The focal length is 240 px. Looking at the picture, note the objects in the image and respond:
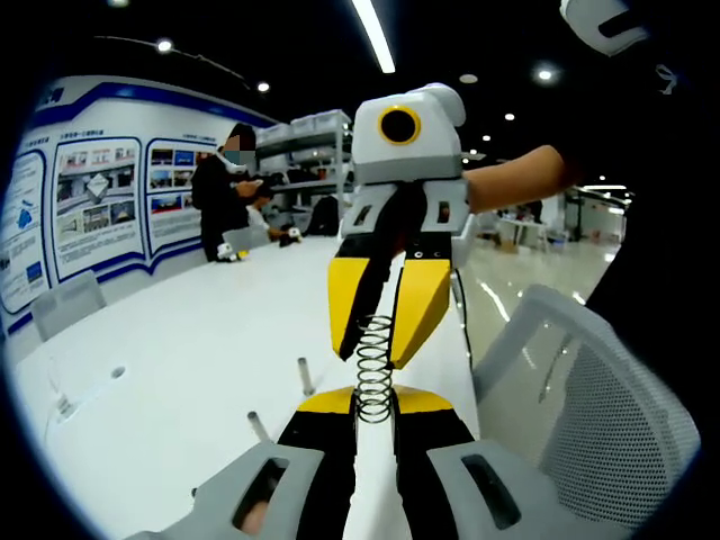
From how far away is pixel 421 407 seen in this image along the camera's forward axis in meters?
0.080

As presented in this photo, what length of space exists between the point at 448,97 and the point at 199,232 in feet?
9.014

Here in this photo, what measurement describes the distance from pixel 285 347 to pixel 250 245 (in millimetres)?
1344

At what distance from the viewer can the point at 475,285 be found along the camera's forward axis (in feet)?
8.845

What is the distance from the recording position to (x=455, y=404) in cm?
26.3

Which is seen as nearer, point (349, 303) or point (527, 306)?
point (349, 303)

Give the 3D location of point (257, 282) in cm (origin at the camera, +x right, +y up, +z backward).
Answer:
(-37.9, -2.5, -76.1)

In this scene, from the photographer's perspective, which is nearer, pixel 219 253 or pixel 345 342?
pixel 345 342

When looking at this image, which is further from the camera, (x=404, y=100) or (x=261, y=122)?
(x=261, y=122)

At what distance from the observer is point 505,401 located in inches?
9.16

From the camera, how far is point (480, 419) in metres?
0.251

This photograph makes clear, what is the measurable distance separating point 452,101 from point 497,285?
2.988 metres

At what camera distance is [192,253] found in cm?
203.5

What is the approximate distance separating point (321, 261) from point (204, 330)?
649 mm

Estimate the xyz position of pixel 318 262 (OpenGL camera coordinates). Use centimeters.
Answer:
(-20.5, 5.5, -100.2)

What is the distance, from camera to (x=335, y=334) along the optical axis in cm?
9.5

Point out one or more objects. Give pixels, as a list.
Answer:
- steel spring (374, 366)

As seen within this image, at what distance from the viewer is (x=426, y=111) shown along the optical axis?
122 millimetres
